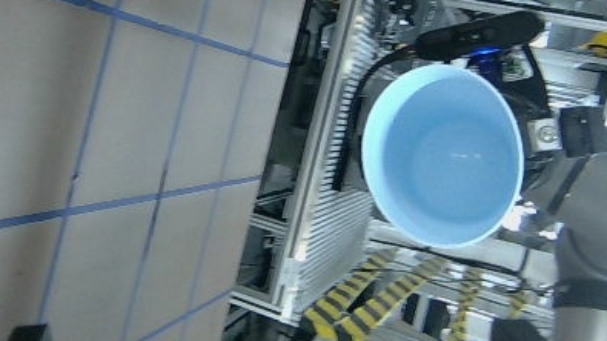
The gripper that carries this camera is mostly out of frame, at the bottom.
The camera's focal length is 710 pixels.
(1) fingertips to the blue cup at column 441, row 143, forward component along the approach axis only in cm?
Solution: 27.1 centimeters
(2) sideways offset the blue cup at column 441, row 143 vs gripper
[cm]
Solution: Right: 12.4 centimeters
